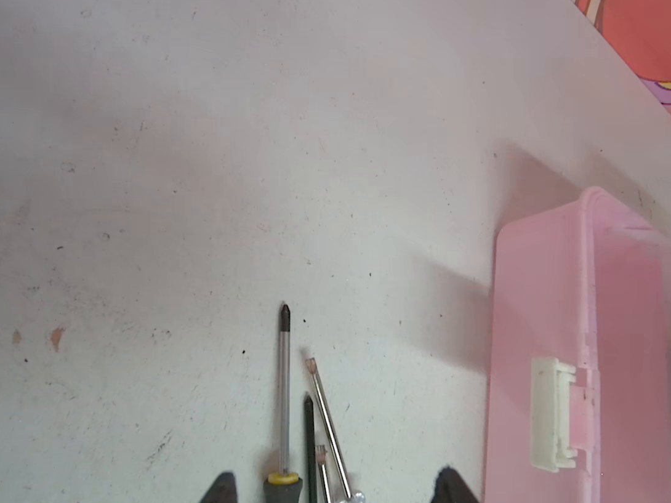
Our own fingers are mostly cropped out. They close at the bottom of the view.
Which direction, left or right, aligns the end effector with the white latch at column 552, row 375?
right
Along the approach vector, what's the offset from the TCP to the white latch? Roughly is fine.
9 cm
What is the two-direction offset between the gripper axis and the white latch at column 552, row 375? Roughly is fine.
11 cm to the right and 5 cm down
